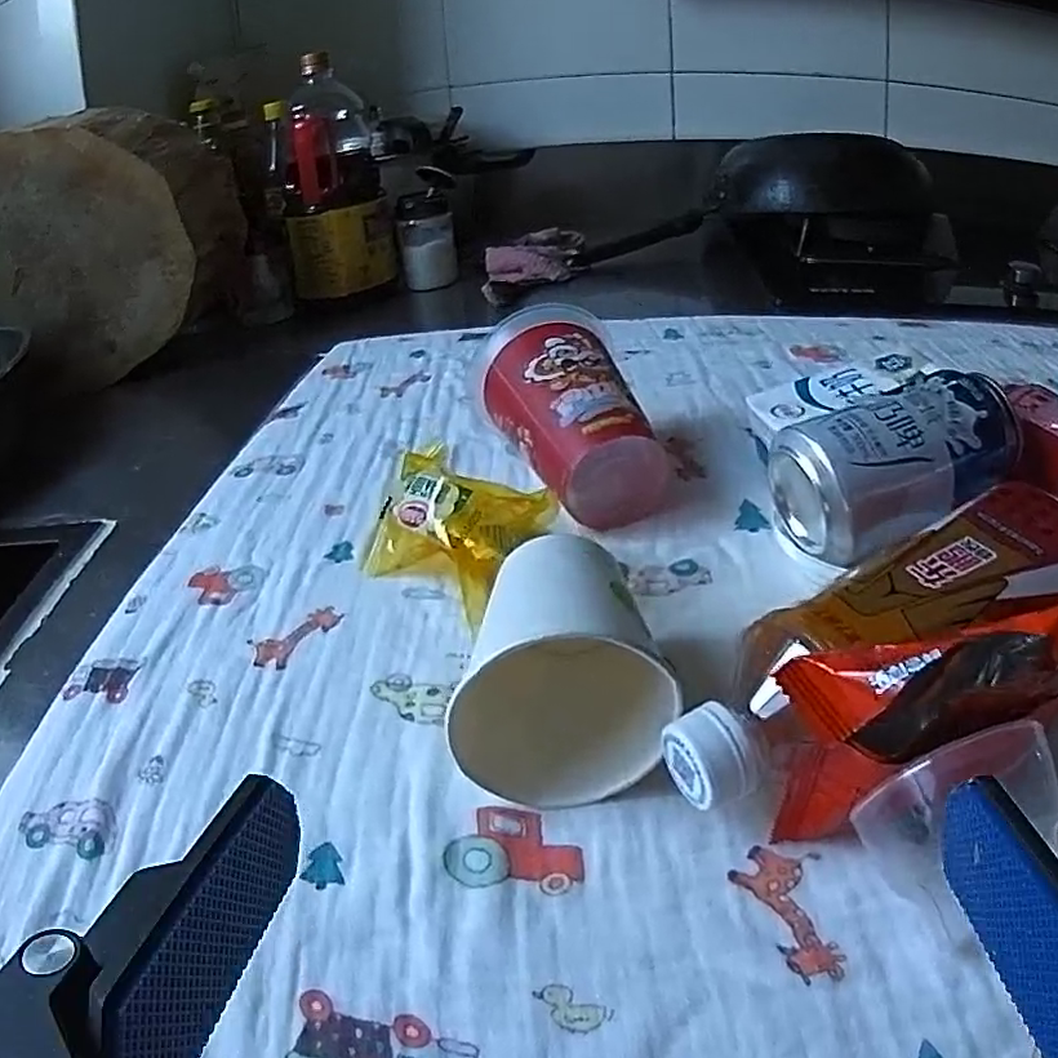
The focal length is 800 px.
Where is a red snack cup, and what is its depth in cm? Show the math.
Pixel: (577, 431)
Endpoints: (521, 454), (629, 388)
Apparent size = √((629 − 521)² + (454 − 388)²) = 127 px
Real size ≈ 6.3 cm
Distance = focal length × real size ÷ apparent size = 800 × 6.3 ÷ 127 = 39.7 cm
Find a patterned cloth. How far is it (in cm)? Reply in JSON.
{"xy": [616, 1018], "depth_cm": 19.6}
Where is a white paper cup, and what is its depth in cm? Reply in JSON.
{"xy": [558, 689], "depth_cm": 23.9}
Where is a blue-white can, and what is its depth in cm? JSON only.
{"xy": [887, 463], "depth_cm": 31.4}
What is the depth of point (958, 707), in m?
0.196
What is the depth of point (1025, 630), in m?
0.201
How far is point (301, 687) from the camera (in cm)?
31.3
